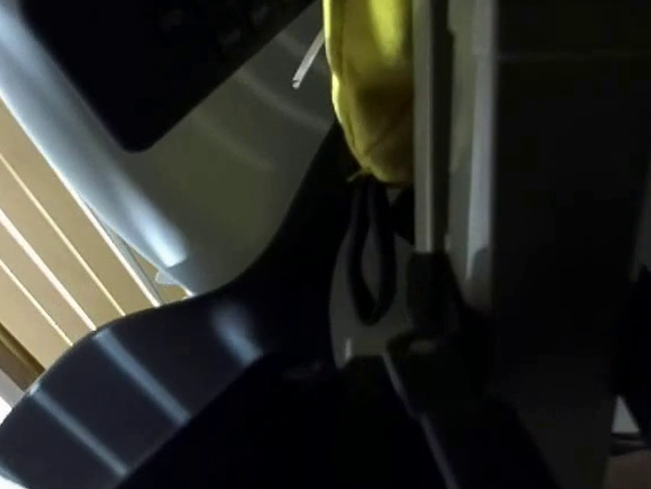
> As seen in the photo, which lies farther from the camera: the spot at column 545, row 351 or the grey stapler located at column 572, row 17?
the spot at column 545, row 351
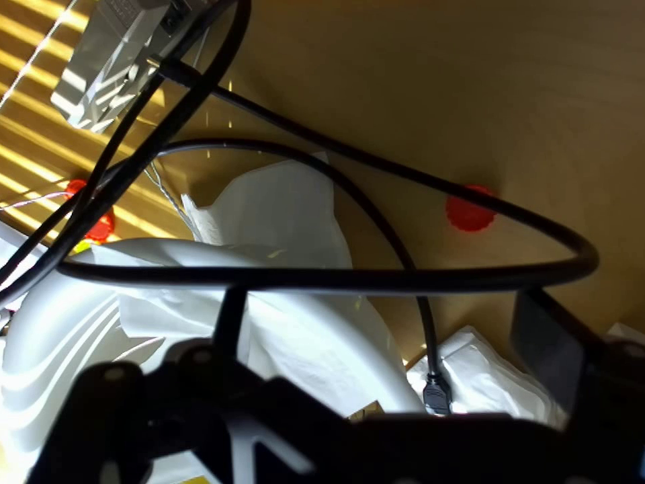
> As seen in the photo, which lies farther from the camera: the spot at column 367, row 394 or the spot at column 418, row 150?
the spot at column 418, row 150
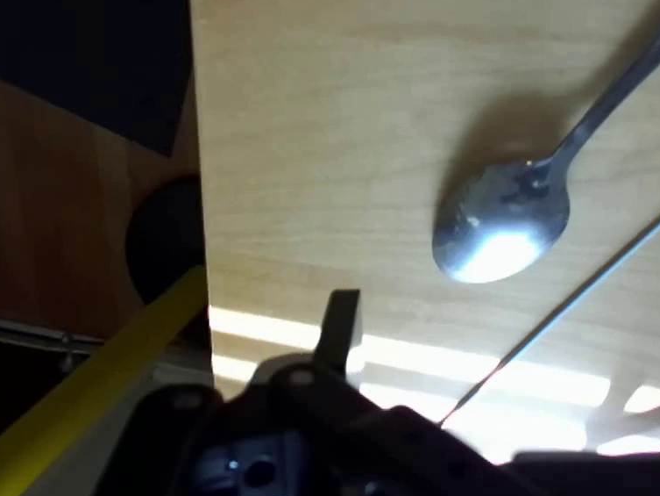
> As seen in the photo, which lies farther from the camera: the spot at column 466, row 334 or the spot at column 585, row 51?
the spot at column 466, row 334
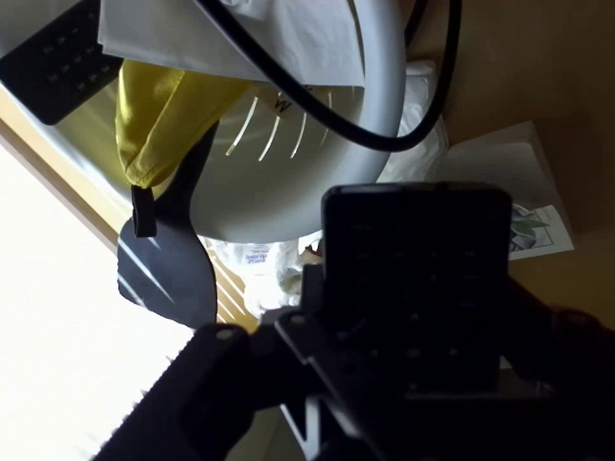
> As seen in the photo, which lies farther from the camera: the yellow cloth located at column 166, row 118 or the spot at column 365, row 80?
the yellow cloth located at column 166, row 118
